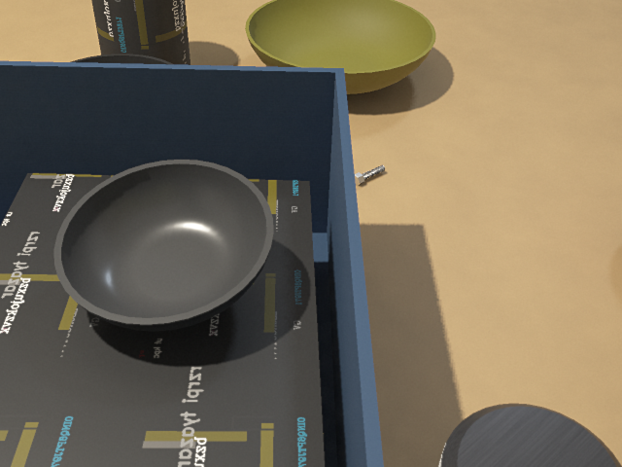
Q: I want the one farther from the camera, the bowl at (343, 38) or the bolt at (367, 174).
A: the bowl
Q: With the surface at (208, 223) as zero, what's the depth of the surface at (545, 234)? Report lengths in cm.
A: 13.8 cm
Q: What depth would a depth sensor at the camera report for the surface at (221, 394)? Report lengths in cm.
A: 28.4 cm
Q: Please report the distance between the lens and the surface at (246, 355). Report lengths in cm.
A: 30.1 cm
Q: In the actual world, the bolt at (367, 174) is how far from the bowl at (343, 38)? Report lengths in cm.
A: 21.7 cm
Q: how far away is the surface at (242, 129) from the camera in this shot
Report lengths in cm.
A: 42.2 cm
Q: Range to the surface at (24, 139)? Report lengths in cm.
A: 42.5 cm
